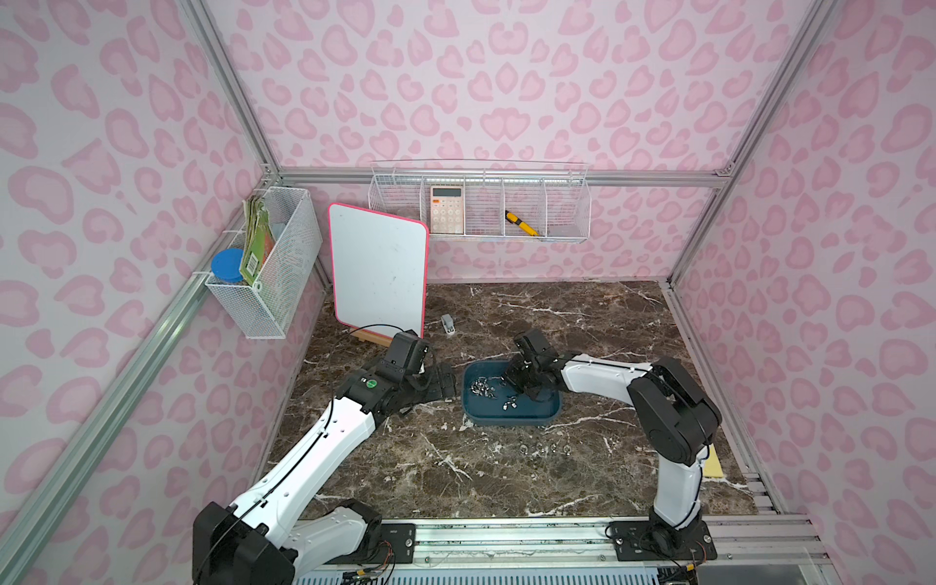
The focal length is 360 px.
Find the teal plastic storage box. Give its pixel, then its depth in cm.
(488, 398), 95.7 cm
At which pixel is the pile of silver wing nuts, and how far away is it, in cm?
(479, 386), 97.3 cm
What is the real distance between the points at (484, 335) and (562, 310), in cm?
26.6
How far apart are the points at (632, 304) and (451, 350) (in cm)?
59.7
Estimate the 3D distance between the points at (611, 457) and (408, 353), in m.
0.573
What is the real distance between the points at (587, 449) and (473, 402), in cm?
29.7
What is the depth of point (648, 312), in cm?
114.8
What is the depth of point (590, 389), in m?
0.658
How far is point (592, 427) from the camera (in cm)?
90.9
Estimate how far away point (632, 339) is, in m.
1.083
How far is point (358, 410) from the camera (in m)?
0.509
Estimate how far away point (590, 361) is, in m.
0.659
